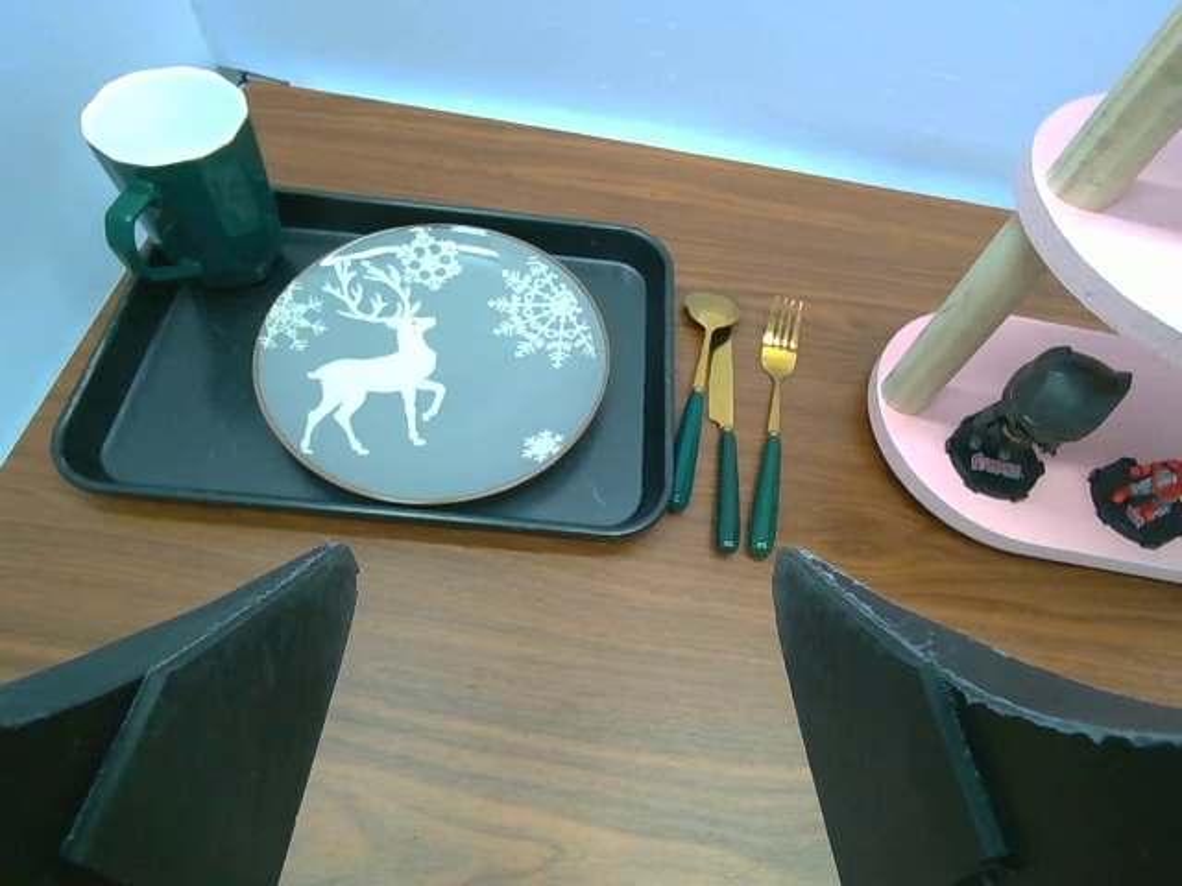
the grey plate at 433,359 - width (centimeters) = 21
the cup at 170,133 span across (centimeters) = 8
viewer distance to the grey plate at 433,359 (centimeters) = 45
